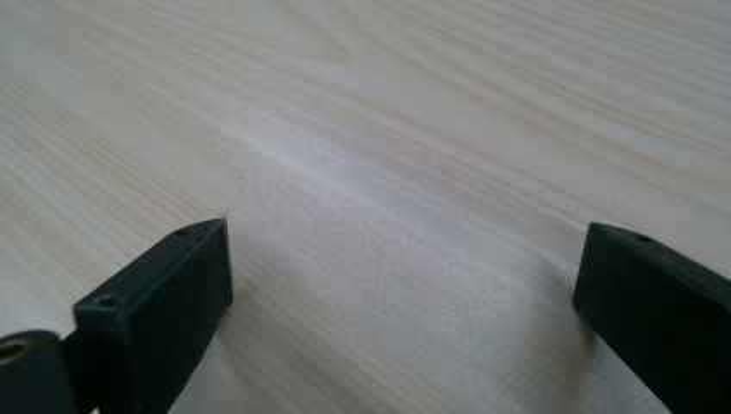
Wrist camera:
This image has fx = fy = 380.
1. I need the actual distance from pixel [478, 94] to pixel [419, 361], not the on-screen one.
I'd say 92 millimetres.
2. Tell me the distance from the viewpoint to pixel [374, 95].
Close to 131 millimetres.
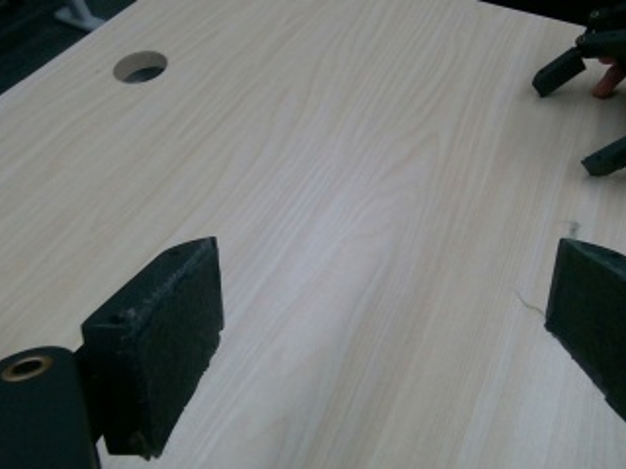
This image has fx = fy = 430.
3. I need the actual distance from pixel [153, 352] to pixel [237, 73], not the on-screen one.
I'd say 372 millimetres.
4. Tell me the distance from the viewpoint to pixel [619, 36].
Close to 300 millimetres.
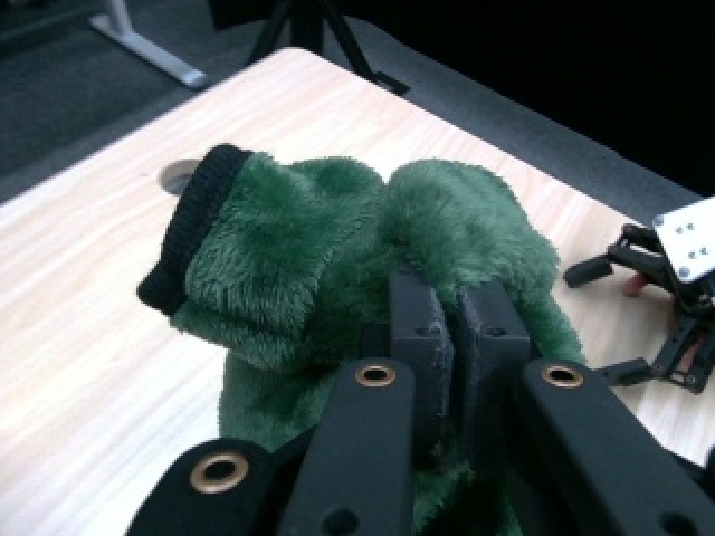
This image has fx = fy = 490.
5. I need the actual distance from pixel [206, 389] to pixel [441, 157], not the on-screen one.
I'd say 329 millimetres.
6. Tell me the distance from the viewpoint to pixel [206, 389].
Close to 347 millimetres.
